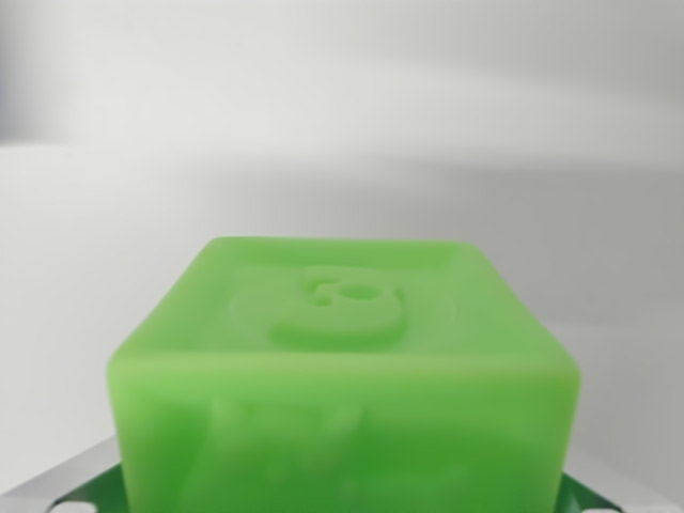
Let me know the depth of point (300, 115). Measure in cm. 18.8
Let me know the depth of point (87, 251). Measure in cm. 20.2
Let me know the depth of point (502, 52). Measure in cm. 18.2
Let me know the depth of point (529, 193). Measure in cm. 19.5
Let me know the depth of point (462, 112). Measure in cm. 18.8
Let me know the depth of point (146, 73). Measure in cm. 18.5
